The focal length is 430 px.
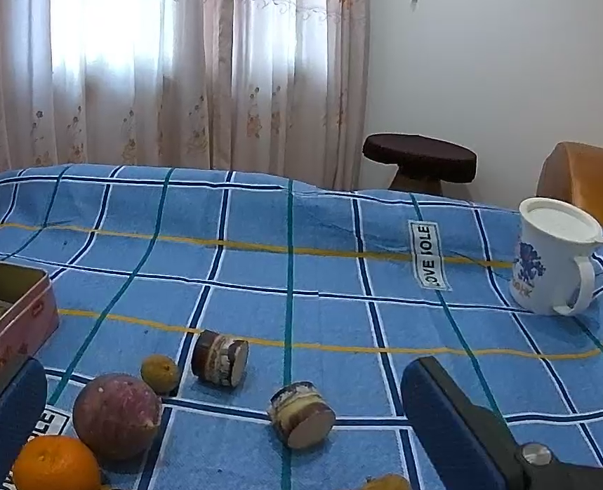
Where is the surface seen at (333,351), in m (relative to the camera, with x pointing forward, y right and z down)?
(0.329, 0.026, 0.082)

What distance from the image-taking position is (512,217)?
0.499 metres

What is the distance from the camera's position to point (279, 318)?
36.3cm

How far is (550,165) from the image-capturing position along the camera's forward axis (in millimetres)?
1576

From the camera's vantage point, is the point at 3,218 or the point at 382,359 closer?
the point at 382,359

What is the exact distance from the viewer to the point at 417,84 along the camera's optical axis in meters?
2.401

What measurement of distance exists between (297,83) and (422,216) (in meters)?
1.763

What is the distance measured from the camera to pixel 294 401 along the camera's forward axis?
0.239 m

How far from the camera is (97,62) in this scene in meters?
1.151

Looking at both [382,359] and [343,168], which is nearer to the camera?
[382,359]

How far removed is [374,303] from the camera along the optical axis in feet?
1.305

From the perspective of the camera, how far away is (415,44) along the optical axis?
2.320 m

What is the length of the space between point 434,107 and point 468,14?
0.610 meters

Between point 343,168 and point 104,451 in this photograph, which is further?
point 343,168

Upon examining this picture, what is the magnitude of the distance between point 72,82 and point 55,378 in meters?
1.129

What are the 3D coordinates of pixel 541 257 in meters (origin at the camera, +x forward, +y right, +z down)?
(0.381, 0.240, 0.014)

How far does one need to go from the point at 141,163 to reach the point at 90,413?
1325mm
